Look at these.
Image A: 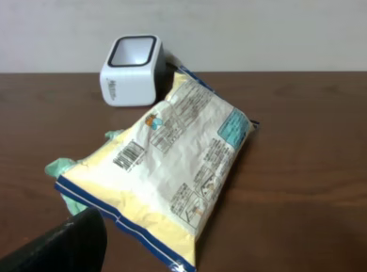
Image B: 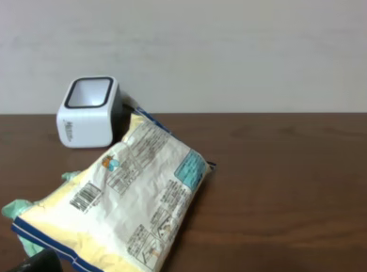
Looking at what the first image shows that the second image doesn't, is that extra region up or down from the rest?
down

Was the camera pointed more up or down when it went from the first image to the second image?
up

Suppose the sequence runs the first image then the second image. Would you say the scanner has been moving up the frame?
no

